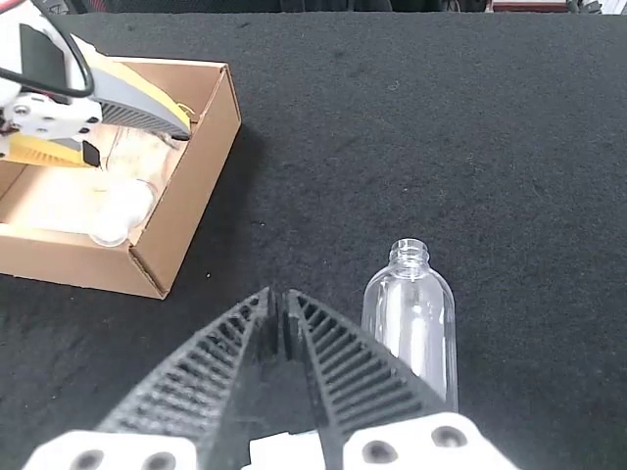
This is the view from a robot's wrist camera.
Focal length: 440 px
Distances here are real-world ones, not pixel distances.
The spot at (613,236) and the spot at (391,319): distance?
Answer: 144 mm
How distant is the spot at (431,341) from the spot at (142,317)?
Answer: 160 mm
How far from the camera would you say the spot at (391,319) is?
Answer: 192 mm
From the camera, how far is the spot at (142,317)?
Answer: 251 mm
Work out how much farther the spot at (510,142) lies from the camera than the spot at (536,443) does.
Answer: 99 mm
